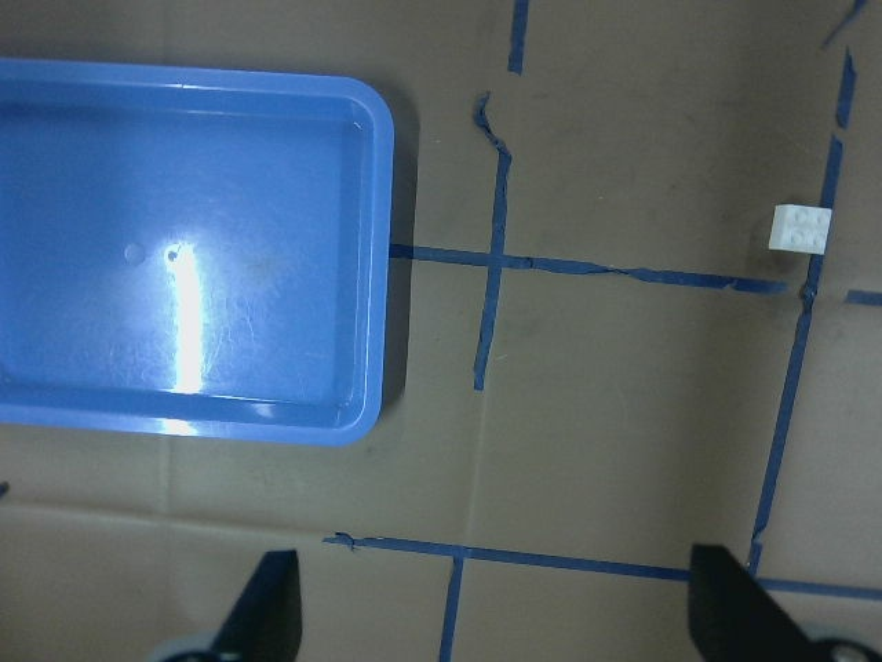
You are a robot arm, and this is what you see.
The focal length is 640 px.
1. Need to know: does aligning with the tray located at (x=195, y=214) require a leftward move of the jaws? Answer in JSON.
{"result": true}
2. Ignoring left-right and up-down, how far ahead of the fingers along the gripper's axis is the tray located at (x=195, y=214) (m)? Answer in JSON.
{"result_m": 0.336}
